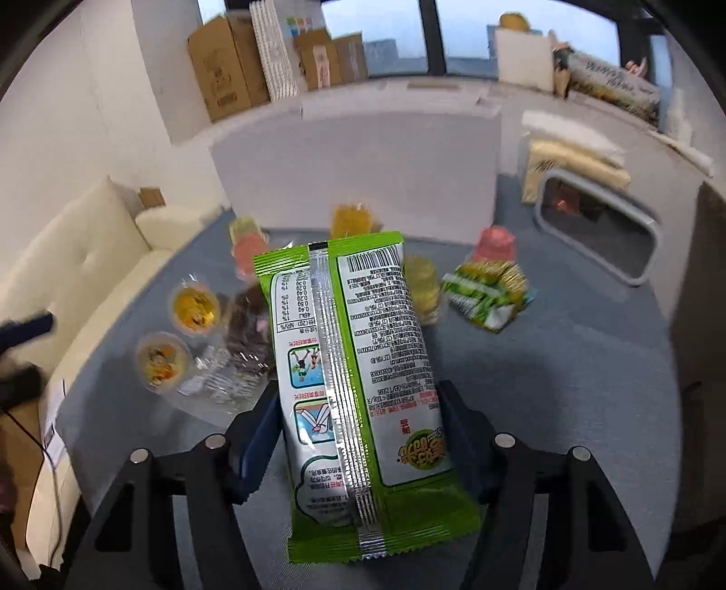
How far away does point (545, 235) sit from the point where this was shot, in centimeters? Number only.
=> 22.4
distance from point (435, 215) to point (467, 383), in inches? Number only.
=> 5.5
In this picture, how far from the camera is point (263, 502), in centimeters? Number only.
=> 11.9
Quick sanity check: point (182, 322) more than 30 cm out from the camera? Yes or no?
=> no
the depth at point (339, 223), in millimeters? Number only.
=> 236
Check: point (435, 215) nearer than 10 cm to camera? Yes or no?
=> no
